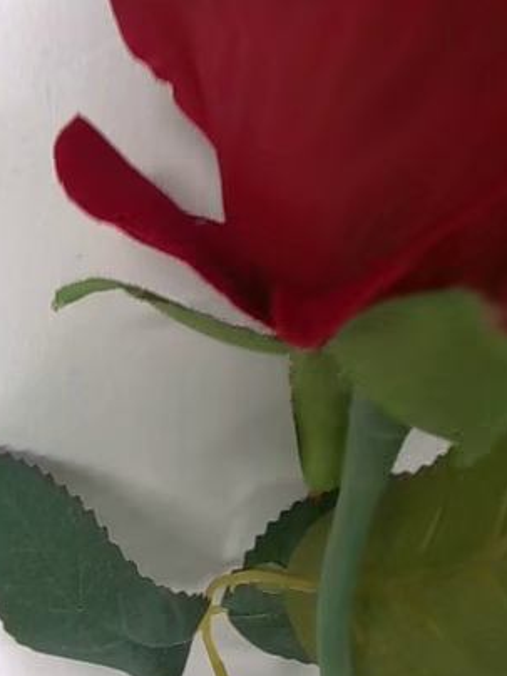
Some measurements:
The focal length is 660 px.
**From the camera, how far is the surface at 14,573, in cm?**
10.4 cm.

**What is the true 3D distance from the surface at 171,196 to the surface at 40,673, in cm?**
9.6 cm

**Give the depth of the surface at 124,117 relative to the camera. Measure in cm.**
It's about 9.5 cm away.

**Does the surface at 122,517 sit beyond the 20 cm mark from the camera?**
No

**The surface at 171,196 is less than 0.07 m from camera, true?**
No

